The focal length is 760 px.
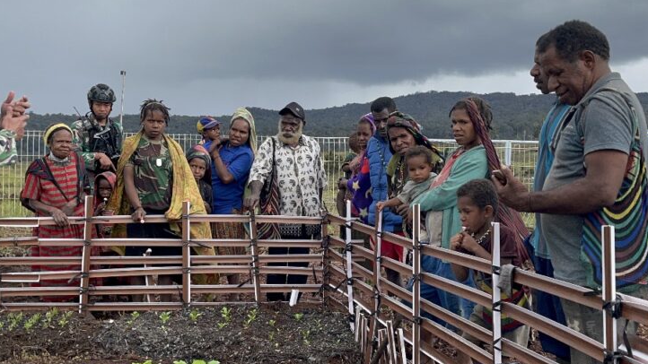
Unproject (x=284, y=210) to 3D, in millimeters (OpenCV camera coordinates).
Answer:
(-391, 283, 7589)

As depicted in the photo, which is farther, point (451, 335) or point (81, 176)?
point (81, 176)

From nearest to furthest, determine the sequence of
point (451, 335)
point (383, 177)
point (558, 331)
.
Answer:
point (558, 331) → point (451, 335) → point (383, 177)

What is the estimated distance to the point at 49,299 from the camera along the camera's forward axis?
295 inches

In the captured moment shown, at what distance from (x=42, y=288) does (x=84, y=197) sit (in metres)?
0.96

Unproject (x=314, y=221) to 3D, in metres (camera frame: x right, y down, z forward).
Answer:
(-0.09, 0.37, 7.23)

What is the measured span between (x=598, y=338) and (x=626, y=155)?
2.58 ft

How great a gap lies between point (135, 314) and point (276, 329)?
1428mm

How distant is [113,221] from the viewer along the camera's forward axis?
7.19m

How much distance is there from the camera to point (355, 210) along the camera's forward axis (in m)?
7.65

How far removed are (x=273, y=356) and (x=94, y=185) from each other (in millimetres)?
3116

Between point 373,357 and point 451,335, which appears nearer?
point 451,335

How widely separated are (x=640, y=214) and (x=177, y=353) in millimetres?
4020

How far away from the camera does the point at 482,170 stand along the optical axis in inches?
197

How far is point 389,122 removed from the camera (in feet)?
20.6

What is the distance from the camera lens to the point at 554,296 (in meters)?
3.55

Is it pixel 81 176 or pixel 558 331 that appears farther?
pixel 81 176

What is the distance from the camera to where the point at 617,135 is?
2.98m

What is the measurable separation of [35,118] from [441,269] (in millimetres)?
16935

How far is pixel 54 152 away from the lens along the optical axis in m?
7.30

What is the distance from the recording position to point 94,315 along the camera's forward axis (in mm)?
7437

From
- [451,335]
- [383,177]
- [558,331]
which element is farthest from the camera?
[383,177]

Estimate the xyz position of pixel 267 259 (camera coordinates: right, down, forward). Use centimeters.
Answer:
(-54, 75, 736)
